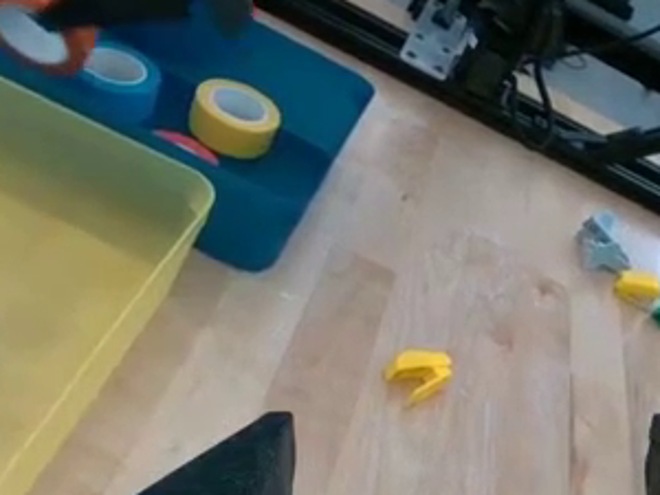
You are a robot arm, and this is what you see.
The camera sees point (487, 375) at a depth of 45.3 centimetres.
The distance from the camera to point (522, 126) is 71.0 centimetres.
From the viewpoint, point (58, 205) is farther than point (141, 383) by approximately 5.8 centimetres.
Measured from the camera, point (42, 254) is 40.0 centimetres away.
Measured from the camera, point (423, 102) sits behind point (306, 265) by 23.4 centimetres.
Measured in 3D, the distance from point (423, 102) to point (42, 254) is 41.6 centimetres.
